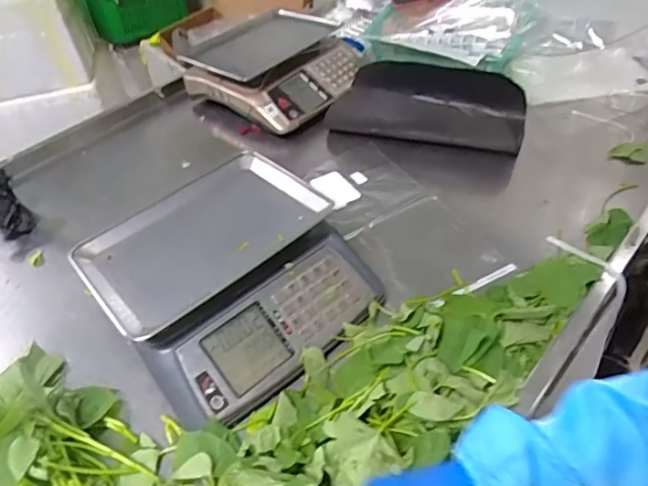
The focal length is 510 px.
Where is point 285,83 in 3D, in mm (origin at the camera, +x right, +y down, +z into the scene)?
(-84, -348, 1118)

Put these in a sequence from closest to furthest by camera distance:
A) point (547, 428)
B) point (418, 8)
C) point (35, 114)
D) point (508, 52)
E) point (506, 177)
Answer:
point (547, 428) < point (506, 177) < point (508, 52) < point (418, 8) < point (35, 114)

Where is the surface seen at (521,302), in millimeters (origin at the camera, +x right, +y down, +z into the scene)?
(269, 82, 697)

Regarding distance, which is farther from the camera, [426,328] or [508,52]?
[508,52]

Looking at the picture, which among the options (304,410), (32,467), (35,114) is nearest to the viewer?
(32,467)

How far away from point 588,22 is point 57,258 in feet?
4.006

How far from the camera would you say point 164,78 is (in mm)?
1993

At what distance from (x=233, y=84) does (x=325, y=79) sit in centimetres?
21.3

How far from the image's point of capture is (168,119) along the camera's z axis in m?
1.309

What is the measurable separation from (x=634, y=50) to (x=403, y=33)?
0.492 meters

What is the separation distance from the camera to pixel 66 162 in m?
1.165

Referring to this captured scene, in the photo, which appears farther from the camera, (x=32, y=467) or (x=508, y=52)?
(x=508, y=52)

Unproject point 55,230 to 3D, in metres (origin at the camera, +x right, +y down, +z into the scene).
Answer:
(-0.513, -0.024, 0.977)

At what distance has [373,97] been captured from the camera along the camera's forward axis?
3.335 feet

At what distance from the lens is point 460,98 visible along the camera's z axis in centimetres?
110.9

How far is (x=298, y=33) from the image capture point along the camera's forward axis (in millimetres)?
1310

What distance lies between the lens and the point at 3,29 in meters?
1.636

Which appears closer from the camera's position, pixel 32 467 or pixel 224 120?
pixel 32 467

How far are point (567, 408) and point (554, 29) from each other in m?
1.074

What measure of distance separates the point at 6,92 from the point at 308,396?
5.677ft

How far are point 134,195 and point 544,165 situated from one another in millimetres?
944

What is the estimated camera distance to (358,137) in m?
1.045

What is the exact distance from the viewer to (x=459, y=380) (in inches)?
23.52
